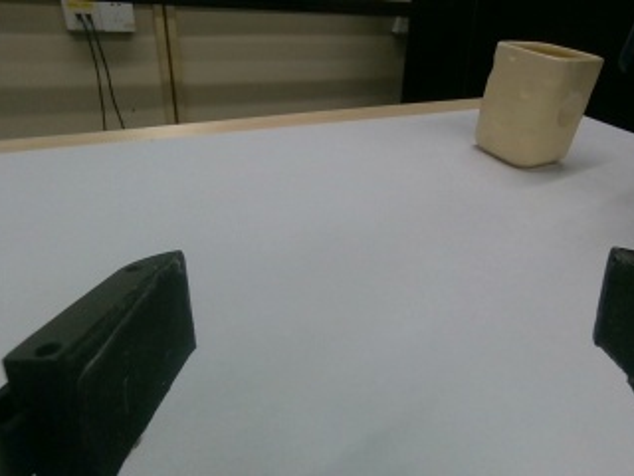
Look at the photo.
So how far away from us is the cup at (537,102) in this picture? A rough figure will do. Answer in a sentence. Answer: The distance between the lens and the cup at (537,102) is 38 centimeters.
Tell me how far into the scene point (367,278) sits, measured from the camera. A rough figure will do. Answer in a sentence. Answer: Looking through the camera, point (367,278) is about 26 centimeters away.
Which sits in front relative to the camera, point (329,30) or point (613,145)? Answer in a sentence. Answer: Checking point (329,30) against point (613,145), the one with less depth is point (613,145).
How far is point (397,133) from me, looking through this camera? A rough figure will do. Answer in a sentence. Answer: From where the picture was taken, point (397,133) is about 48 centimeters away.
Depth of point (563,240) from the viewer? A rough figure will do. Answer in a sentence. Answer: From where the picture was taken, point (563,240) is about 31 centimeters away.
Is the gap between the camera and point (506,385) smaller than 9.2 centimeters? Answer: no
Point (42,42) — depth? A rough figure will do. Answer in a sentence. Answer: From the viewpoint of this photo, point (42,42) is 120 centimeters away.
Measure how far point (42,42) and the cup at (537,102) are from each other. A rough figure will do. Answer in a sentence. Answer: A straight line from point (42,42) to the cup at (537,102) would be 131 centimeters long.
